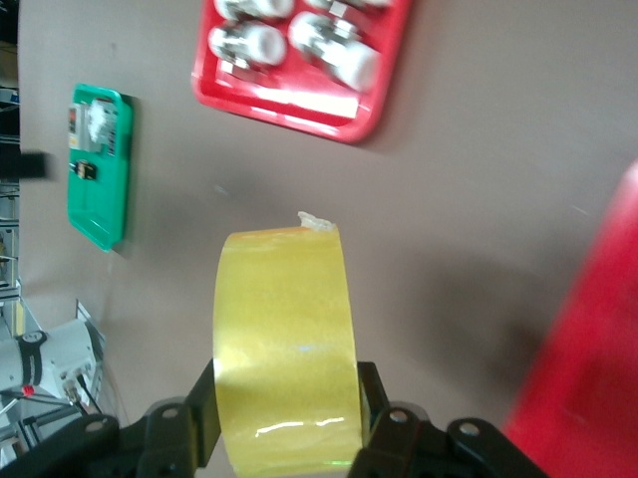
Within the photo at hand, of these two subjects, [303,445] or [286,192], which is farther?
[286,192]

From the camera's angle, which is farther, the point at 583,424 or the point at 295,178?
the point at 295,178

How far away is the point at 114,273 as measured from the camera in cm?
87.1

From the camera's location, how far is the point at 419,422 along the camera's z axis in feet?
0.370

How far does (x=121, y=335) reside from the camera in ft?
2.849

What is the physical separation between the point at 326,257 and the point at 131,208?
0.758 metres

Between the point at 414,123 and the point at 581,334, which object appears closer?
the point at 581,334

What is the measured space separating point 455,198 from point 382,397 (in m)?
0.269

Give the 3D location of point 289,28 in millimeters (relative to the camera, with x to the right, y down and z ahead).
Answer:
(-39, -261, 470)

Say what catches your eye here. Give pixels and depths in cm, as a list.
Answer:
- tape (284, 318): 13.8 cm

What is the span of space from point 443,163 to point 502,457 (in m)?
0.304

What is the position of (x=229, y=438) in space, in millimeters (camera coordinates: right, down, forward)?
(-32, 70, 135)

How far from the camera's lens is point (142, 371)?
811mm

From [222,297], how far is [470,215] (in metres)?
0.271

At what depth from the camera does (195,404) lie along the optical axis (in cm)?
12.5

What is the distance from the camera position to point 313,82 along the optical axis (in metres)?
0.455

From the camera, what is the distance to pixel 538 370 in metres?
0.319

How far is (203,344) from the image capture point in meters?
0.647
